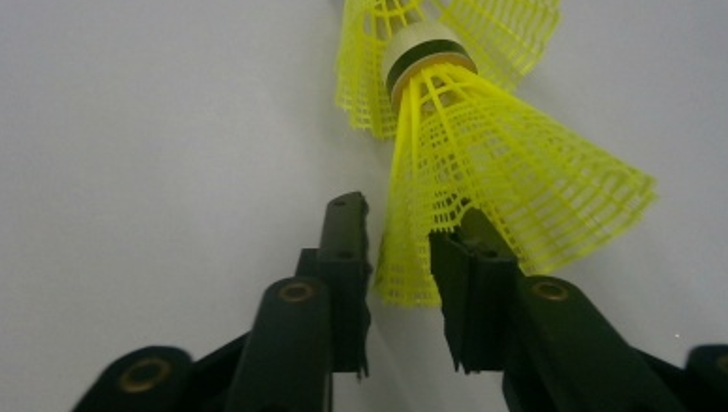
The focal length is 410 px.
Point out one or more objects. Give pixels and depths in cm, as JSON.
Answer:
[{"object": "yellow shuttlecock", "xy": [503, 162], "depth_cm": 9.1}]

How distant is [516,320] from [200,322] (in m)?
0.090

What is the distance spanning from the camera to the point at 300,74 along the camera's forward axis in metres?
0.140

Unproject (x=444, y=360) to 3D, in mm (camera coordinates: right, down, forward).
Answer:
(24, 45, 119)

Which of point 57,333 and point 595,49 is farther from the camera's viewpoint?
point 595,49

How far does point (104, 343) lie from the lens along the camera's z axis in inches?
4.56

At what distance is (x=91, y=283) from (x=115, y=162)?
38mm

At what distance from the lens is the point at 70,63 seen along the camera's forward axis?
13.7 cm

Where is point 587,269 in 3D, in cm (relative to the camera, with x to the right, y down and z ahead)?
(7.0, 2.0, 12.8)

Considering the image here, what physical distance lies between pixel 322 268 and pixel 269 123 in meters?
0.077

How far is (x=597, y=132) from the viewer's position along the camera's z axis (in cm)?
14.0

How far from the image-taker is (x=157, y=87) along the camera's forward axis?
0.136 metres

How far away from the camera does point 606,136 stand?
140 millimetres

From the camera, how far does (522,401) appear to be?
6.7cm

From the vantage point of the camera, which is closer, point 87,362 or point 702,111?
point 87,362

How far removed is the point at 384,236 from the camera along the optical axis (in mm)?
99

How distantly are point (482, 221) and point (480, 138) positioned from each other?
1.9cm

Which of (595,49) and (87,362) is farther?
(595,49)
